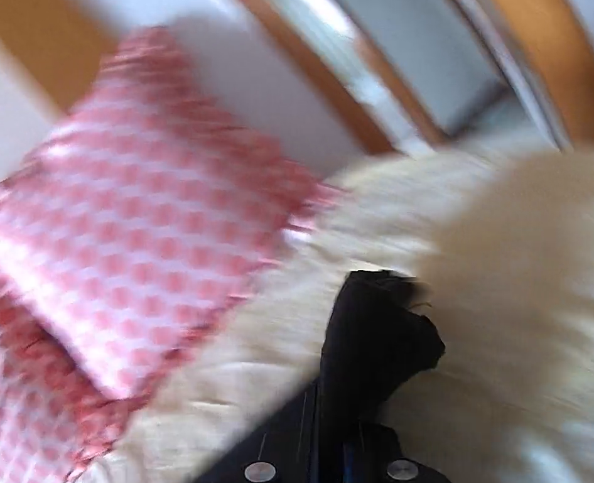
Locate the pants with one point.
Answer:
(375, 342)

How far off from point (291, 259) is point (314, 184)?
15.9 centimetres

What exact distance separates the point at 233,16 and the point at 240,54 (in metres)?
0.08

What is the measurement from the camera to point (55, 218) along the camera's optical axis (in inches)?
17.67

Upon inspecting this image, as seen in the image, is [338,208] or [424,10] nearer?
[338,208]

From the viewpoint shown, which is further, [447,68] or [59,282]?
[447,68]

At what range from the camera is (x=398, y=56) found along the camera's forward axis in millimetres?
2319

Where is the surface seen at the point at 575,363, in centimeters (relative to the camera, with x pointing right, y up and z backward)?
(11.7, -4.8, -12.7)

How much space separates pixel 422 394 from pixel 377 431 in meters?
0.10

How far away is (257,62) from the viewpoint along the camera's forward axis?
642 millimetres

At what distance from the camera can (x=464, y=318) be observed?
0.627 ft

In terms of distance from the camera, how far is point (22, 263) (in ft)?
1.49

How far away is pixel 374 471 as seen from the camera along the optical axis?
70 millimetres

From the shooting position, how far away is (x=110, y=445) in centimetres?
43.6

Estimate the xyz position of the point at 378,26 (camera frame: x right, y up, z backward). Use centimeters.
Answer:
(49.7, 143.6, -225.2)

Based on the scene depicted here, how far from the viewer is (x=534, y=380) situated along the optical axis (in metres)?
0.14

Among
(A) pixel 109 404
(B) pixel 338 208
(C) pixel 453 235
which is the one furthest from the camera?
(A) pixel 109 404

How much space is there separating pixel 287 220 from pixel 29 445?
54.6 cm
